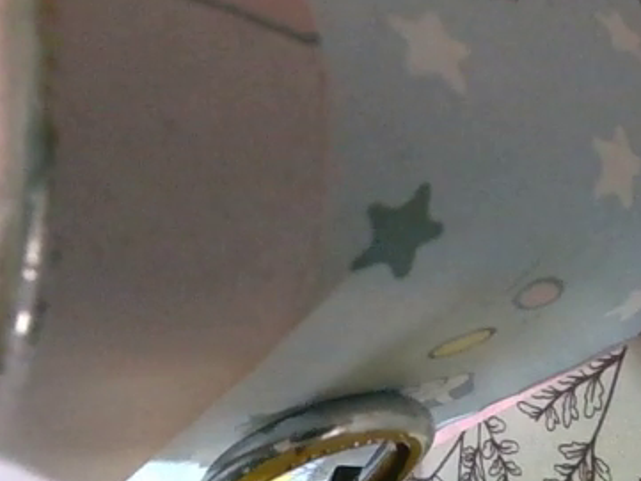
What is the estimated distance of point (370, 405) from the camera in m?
0.076

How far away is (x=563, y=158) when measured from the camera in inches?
2.33

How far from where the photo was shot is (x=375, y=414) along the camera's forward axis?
76mm

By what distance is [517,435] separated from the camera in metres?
0.100

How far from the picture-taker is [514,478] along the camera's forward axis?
0.329ft

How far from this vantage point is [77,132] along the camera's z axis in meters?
0.042

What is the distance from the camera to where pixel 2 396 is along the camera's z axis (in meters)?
0.051
